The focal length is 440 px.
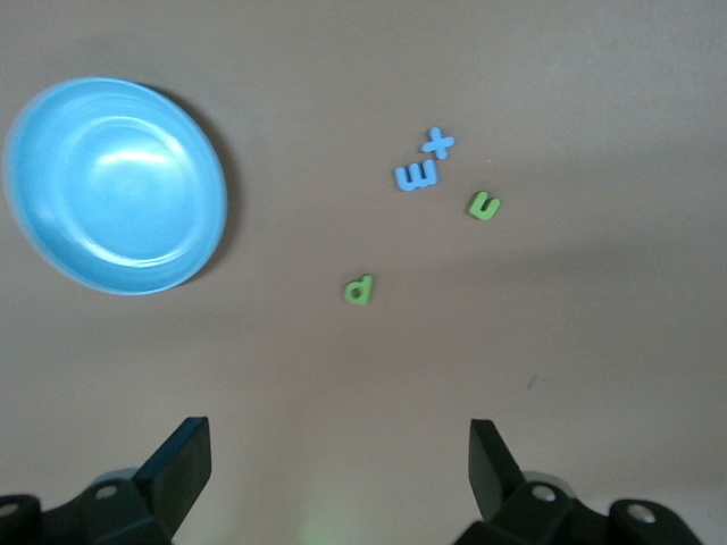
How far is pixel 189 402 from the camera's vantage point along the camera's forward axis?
1.635 feet

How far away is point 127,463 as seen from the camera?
524 mm

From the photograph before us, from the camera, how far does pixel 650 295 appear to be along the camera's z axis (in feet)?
1.524

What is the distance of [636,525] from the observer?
9.2cm

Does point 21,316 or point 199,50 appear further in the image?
point 21,316

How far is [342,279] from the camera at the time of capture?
0.456m

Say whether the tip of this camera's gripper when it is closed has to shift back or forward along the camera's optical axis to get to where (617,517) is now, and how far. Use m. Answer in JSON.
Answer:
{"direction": "back", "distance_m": 0.069}

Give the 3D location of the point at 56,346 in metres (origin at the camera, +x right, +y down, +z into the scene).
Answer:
(-0.340, 0.076, 0.477)

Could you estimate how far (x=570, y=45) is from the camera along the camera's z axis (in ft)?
1.291

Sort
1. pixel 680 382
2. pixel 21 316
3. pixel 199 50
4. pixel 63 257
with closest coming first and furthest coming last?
pixel 199 50 < pixel 63 257 < pixel 21 316 < pixel 680 382

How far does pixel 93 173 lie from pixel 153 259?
3.82 inches

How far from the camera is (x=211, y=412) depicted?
502 mm

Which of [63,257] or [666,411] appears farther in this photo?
[666,411]

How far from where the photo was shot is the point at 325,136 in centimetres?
41.4

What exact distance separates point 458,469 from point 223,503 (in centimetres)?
29.3

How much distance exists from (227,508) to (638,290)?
0.543 metres

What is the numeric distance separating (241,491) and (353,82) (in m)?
0.482

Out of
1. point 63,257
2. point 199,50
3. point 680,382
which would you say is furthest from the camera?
point 680,382

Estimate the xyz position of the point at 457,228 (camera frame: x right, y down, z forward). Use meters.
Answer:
(0.090, -0.049, 0.441)

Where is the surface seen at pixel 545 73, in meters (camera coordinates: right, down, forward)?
(0.164, -0.187, 0.400)

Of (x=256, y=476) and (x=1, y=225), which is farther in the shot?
(x=256, y=476)

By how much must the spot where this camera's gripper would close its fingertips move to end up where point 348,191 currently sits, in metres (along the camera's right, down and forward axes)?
(-0.008, -0.146, 0.265)

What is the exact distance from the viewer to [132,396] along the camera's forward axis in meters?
0.496

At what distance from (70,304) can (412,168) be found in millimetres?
383

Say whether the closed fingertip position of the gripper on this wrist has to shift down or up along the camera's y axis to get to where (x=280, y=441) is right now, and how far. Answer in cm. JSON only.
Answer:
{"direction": "down", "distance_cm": 13.0}

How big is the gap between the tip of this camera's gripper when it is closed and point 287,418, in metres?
0.365

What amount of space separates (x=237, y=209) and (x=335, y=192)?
9.8 centimetres
